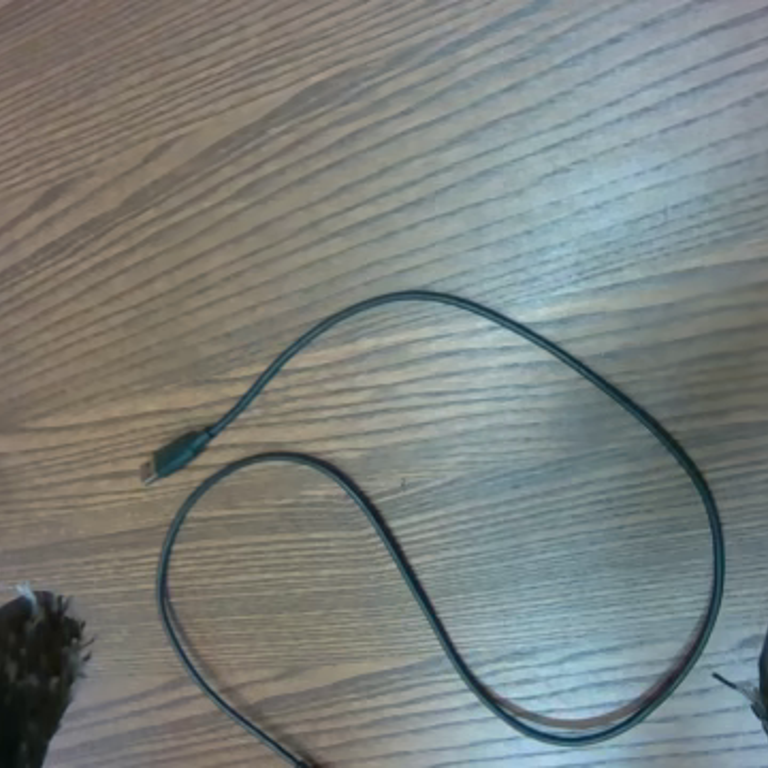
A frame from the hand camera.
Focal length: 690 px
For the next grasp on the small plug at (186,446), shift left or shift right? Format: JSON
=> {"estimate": "left"}
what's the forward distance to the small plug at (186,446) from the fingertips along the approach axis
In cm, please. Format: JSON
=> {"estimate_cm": 24.8}
